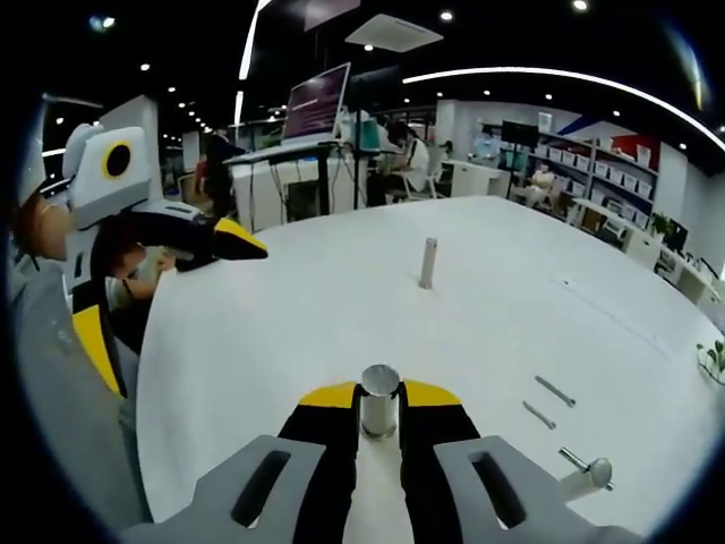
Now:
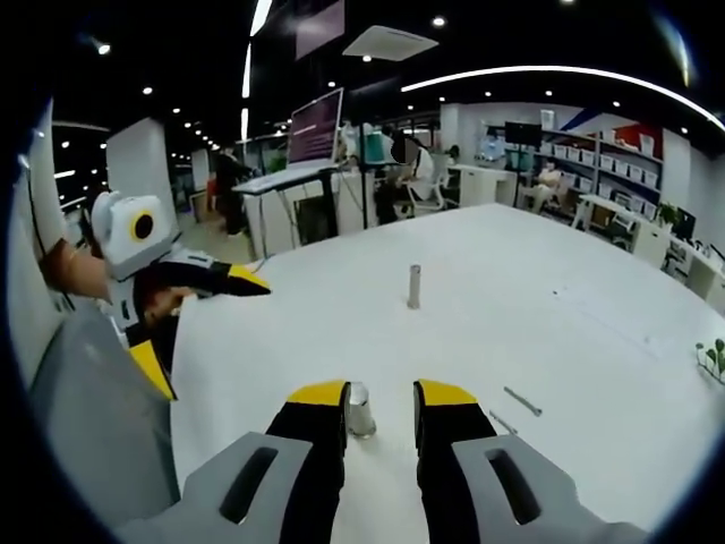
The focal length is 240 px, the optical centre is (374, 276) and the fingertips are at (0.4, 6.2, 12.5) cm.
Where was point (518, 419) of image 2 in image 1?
[553, 410]
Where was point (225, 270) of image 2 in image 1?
[212, 223]
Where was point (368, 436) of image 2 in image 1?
[386, 436]
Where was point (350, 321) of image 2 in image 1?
[354, 299]
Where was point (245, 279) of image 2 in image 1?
[235, 235]
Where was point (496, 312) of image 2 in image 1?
[512, 298]
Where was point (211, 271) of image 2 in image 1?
[194, 224]
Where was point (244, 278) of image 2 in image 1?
[233, 234]
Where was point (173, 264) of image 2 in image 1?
[149, 215]
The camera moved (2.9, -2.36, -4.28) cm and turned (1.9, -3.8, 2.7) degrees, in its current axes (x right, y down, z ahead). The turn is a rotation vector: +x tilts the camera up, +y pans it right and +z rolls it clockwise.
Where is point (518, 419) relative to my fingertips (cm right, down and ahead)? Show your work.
Same point in image 1: (553, 410)
Lens distortion: too large to triangulate
Depth by eye ≈ 16.8 cm
Right of the camera ≈ 13.7 cm
Down from the camera ≈ 13.7 cm
From the fingertips = (right, down, depth) - fingertips = (13.7, 13.7, 16.8) - (0.4, 6.2, 12.5) = (13.3, 7.5, 4.3) cm
Between the fingers? no
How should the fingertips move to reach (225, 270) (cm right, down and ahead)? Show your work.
Same point in image 1: (212, 223)
Lens distortion: too large to triangulate
Depth by eye ≈ 20.5 cm
Right of the camera ≈ -14.8 cm
Down from the camera ≈ -0.6 cm
From the fingertips = (right, down, depth) - fingertips = (-14.8, -0.6, 20.5) - (0.4, 6.2, 12.5) = (-15.2, -6.8, 8.0) cm
Between the fingers? no
